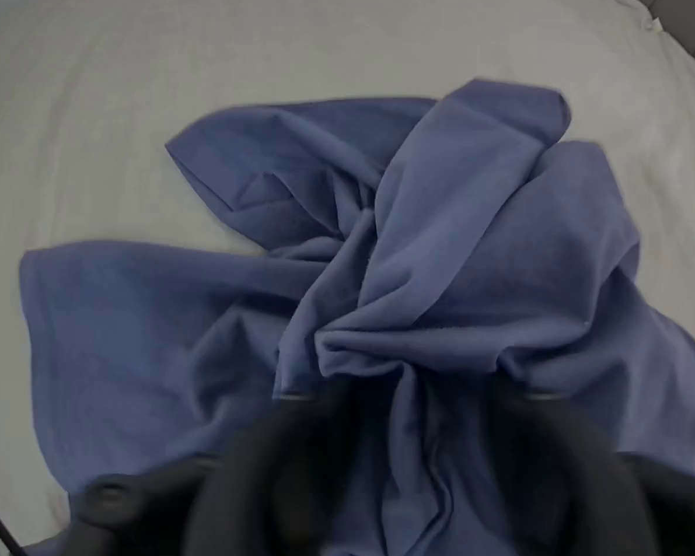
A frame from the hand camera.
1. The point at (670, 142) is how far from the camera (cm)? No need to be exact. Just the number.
21
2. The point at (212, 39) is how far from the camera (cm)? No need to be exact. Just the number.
21
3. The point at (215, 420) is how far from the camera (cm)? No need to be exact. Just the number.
13
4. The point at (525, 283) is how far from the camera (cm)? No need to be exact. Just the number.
11
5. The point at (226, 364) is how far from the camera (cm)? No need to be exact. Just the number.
14
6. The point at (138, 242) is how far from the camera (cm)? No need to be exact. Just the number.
16
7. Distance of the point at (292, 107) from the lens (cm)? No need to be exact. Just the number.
18
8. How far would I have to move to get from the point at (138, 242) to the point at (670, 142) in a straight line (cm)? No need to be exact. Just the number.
47
